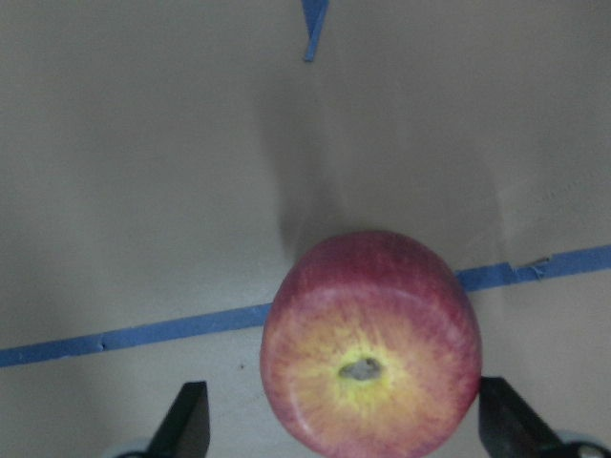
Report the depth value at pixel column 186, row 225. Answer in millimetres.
194 mm
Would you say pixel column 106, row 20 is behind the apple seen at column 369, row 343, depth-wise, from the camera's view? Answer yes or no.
yes
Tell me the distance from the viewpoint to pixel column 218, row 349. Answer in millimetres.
209 mm
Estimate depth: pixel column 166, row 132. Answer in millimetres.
185 mm
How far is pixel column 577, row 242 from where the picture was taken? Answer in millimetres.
172 mm
